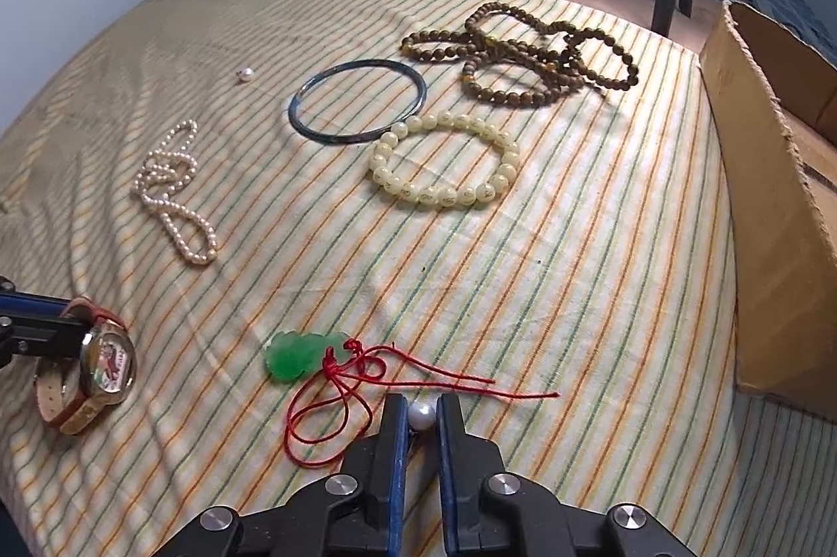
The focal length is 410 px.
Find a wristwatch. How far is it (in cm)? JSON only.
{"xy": [89, 383], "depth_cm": 11.3}
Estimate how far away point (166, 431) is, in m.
0.12
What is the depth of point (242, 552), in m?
0.06
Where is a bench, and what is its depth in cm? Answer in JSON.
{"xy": [595, 272], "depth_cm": 14.3}
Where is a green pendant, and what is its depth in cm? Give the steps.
Pixel: (300, 356)
Edges: (305, 333), (305, 379)
Span in the image = 379 - 333 = 46 px
Physical span ≈ 1.6 cm
Depth = focal length * physical span / span in the image = 410 * 1.6 / 46 = 14.3 cm
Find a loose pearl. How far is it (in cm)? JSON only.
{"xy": [245, 73], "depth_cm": 20.2}
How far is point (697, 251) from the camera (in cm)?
14.5
